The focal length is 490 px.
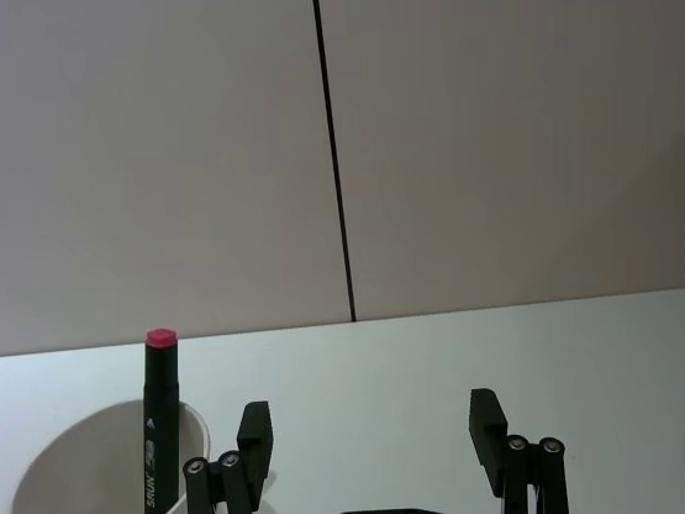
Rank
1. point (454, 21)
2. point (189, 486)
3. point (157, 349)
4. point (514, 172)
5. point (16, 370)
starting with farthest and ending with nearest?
point (16, 370) → point (514, 172) → point (454, 21) → point (157, 349) → point (189, 486)

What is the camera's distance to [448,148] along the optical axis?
1.280 ft

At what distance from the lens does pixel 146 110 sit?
37.4 centimetres

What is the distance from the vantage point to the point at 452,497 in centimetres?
32.1

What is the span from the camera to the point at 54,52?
1.160ft

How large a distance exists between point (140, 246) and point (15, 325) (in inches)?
6.31

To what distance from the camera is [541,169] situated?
39.8cm

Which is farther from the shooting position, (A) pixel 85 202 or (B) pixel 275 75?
(A) pixel 85 202

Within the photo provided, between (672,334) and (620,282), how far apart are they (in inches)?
2.49

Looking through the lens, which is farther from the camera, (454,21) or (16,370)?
(16,370)

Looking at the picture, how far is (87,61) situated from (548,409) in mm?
433

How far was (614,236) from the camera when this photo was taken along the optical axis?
16.95 inches

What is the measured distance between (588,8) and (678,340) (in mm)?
292

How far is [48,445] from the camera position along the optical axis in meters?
0.244

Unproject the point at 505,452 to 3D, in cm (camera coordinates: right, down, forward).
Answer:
(4.9, 5.9, 14.3)

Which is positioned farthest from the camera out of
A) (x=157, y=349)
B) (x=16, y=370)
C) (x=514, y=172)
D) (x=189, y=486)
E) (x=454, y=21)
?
(x=16, y=370)

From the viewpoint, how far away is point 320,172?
400 mm

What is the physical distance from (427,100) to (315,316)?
0.738 ft

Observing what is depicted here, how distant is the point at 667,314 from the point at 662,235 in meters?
0.078

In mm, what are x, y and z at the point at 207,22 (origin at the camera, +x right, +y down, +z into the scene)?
(-94, -164, 345)

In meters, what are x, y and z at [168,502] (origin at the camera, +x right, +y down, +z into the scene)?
(-0.092, 0.130, 0.257)

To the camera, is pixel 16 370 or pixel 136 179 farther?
pixel 16 370

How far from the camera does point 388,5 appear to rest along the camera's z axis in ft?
1.112
